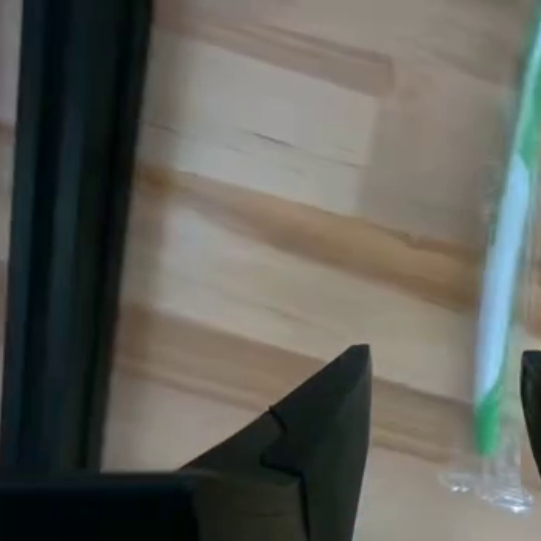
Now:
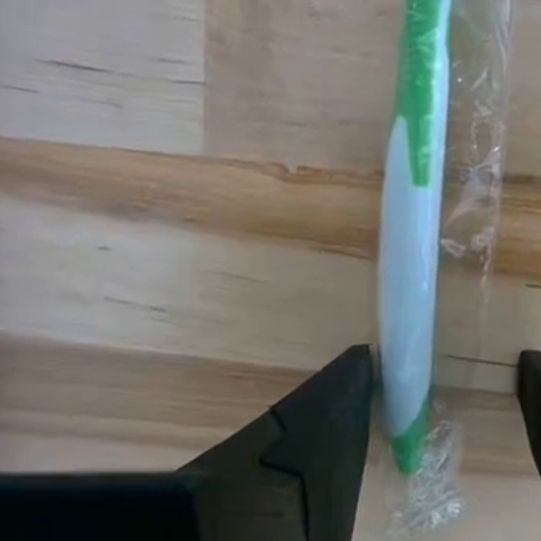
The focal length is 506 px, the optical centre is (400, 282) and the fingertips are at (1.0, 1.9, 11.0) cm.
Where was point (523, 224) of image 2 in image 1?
out of view
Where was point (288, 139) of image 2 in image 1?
[415, 217]
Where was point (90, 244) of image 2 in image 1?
[258, 264]
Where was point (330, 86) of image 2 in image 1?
[453, 185]
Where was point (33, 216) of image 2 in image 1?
[222, 236]
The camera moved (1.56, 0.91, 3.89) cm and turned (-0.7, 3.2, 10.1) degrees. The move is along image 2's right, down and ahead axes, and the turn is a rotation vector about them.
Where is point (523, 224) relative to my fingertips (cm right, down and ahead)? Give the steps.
Match in image 1: out of view, so can't triangulate
Estimated depth ≈ 10.2 cm
Right of the camera = (x − centre x) × depth ÷ focal length = (523 − 400) × 10.2 ÷ 506 = 2.5 cm
Down from the camera = (y − centre y) × depth ÷ focal length = (224 − 282) × 10.2 ÷ 506 = -1.2 cm
From the fingertips = (right, down, depth) − fingertips = (2.5, -1.2, 10.2) − (1.0, 1.9, 11.0) = (1.5, -3.1, -0.8) cm
If I closed now, would that point be between the fingertips? no
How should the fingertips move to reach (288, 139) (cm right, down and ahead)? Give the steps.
Match in image 1: (415, 217)
Lens distortion: small
With the camera's turn undone = (415, 217) rotated by (0.7, -3.2, -10.1) degrees = (375, 212)
Disparity in x = 375 − 288 = 87 px
Pixels from centre = 375 − 400 = -25 px
Depth = (focal length × move right − pixels from centre × move ahead) ÷ disparity = (506 × 1.56 − (-25) × 3.89) ÷ 87 = (789.36 − (-97.25)) ÷ 87 = 886.61 ÷ 87 = 10.2 cm
Right of the camera = (x − centre x) × depth ÷ focal length = (288 − 400) × 10.2 ÷ 506 = -2.3 cm
Down from the camera = (y − centre y) × depth ÷ focal length = (139 − 282) × 10.2 ÷ 506 = -2.9 cm
From the fingertips = (right, down, depth) − fingertips = (-2.3, -2.9, 10.2) − (1.0, 1.9, 11.0) = (-3.3, -4.8, -0.8) cm
If I closed now, would that point be between the fingertips? no
